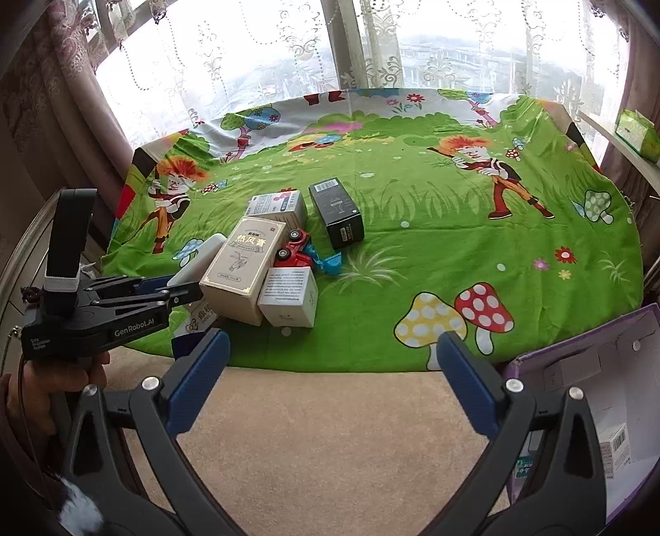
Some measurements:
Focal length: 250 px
which of point column 211, row 145 and point column 439, row 454 does the camera see from farther away
Reply in plain English.
I'd go with point column 211, row 145.
Which one is less deep in the scene, point column 360, row 307 or point column 353, row 151? Reply in plain English.
I'd say point column 360, row 307.
How much further from the lens than point column 248, row 210 is point column 161, row 159? Give it in centimeters. Reply in plain English.
13.0 cm, approximately.
Is point column 341, row 62 less than 30 cm away from where the picture was taken? (yes/no)
no
